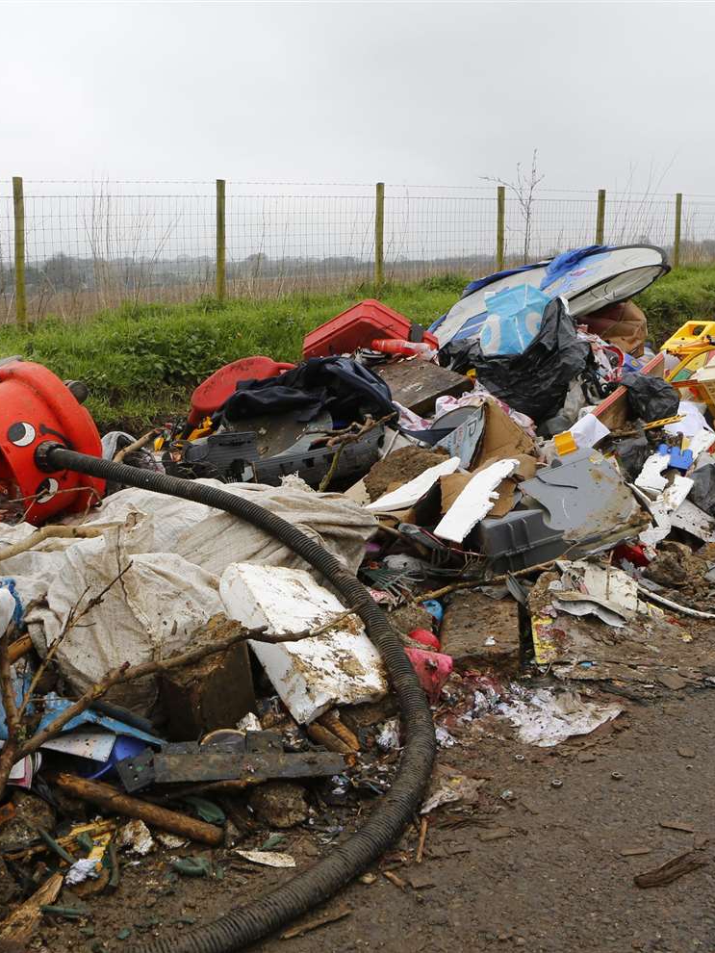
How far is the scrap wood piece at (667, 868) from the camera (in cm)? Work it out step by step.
Opposite edges: (636, 887), (707, 853)
True size ≈ 19.9 cm
Size in the image = sqrt((707 - 636)^2 + (887 - 853)^2) = 79 px
Focal length ≈ 920 px
Distance = focal length * true size / size in the image = 920 * 19.9 / 79 = 231.7 cm
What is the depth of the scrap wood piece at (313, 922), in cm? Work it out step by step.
Opposite edges: (279, 937), (352, 908)
True size ≈ 18.9 cm
Size in the image = sqrt((352 - 279)^2 + (937 - 908)^2) = 79 px
Distance = focal length * true size / size in the image = 920 * 18.9 / 79 = 220.1 cm
